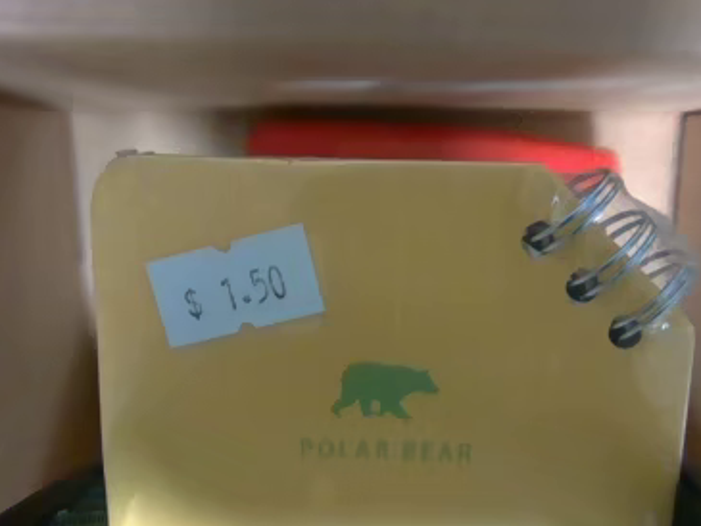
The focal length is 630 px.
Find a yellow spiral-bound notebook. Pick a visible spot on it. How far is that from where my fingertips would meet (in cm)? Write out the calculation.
Where the fingertips would meet: pixel (379, 493), depth ≈ 9.5 cm
Yellow spiral-bound notebook: pixel (394, 388), depth ≈ 8.1 cm
Ahead = object depth - fingertip depth = 8.1 - 9.5 = -1.4 cm
Right of the fingertips ≈ 0.2 cm
Down from the fingertips ≈ -1.9 cm
Distance = sqrt(ahead^2 + right^2 + down^2) = sqrt((-1.4)^2 + 0.2^2 + (-1.9)^2) = 2.4 cm
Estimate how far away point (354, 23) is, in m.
0.084
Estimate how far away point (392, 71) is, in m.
0.111
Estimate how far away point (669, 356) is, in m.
0.081
